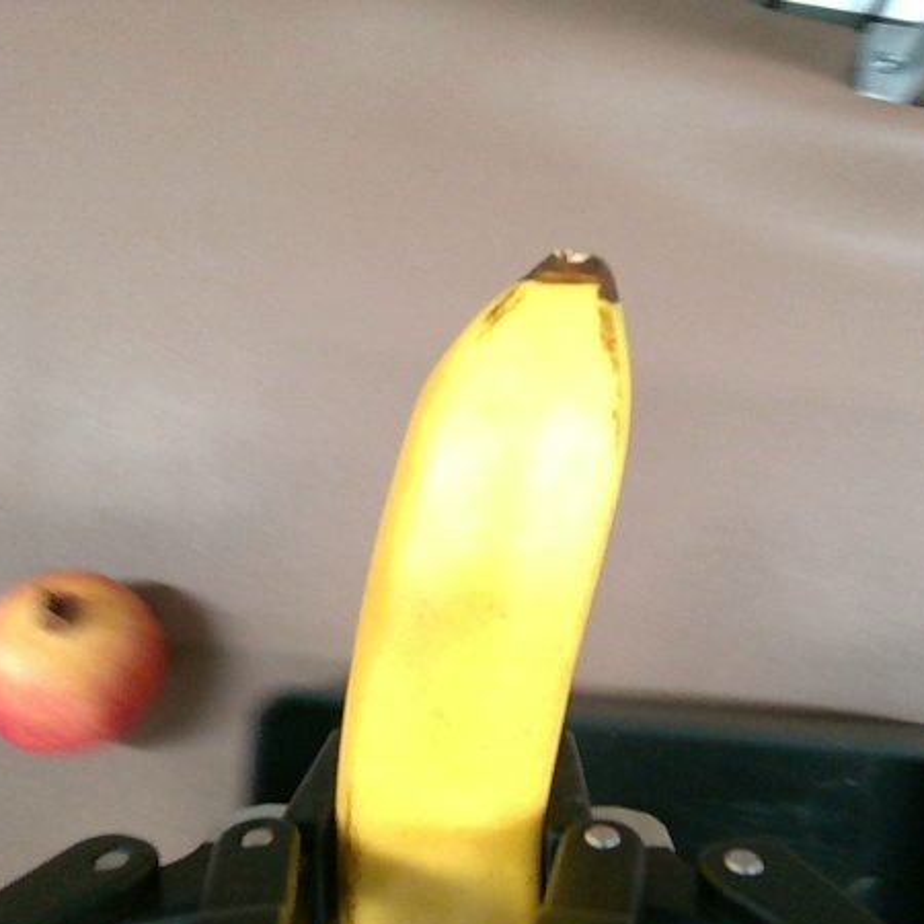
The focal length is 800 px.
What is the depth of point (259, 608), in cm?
38.6
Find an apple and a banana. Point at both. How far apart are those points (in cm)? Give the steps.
Apple: pixel (66, 656), depth ≈ 31.7 cm
Banana: pixel (495, 524), depth ≈ 11.5 cm
Offset in the image plane ≈ 18.3 cm
Depth offset = 31.7 - 11.5 = 20.2 cm
Distance = √(offset in the image plane² + depth offset²) = √(18.3² + 20.2²) = 27.3 cm
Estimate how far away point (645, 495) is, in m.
0.383
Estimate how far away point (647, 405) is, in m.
0.386
